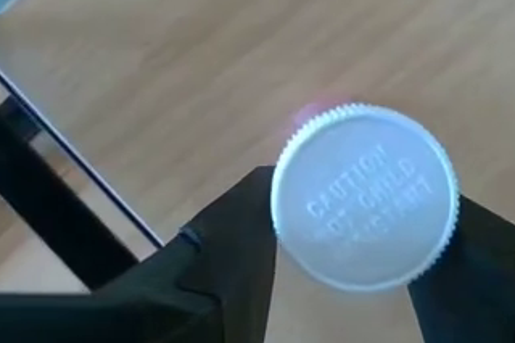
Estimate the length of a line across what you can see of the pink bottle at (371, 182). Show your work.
True span ≈ 2.7 cm
Endpoints: (322, 282), (405, 116)
Apparent span = sqrt((405 - 322)^2 + (282 - 116)^2) = 186 px
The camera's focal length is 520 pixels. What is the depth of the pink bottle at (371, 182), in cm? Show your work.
Depth = focal length * true span / apparent span = 520 * 2.7 / 186 = 7.5 cm
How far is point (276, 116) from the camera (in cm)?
13.0
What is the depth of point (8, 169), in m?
0.104
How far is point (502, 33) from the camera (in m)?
0.129
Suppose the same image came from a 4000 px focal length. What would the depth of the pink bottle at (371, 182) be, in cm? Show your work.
Depth = focal length * true span / apparent span = 4000 * 2.7 / 186 = 58.1 cm
